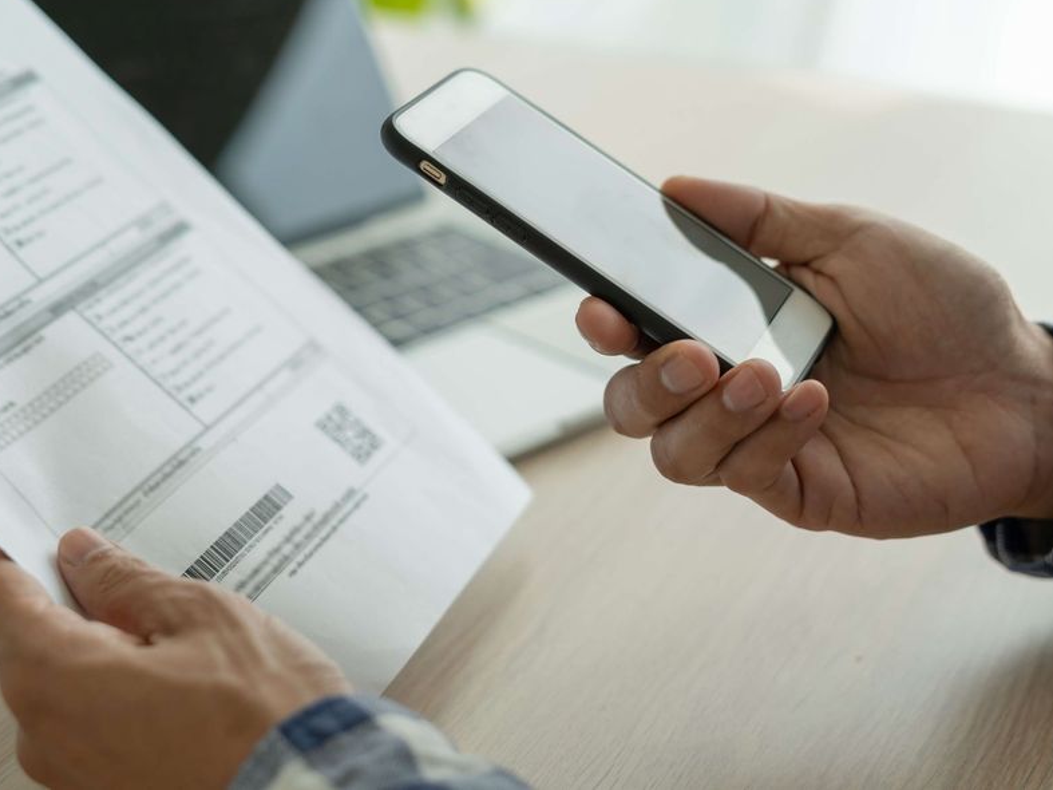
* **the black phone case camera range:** 515 mm
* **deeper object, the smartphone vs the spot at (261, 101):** the spot at (261, 101)
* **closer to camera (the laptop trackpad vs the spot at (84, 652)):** the spot at (84, 652)
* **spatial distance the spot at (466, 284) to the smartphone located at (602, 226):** 149 mm
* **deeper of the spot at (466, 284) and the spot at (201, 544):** the spot at (466, 284)
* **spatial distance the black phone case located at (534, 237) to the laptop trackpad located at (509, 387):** 101 mm
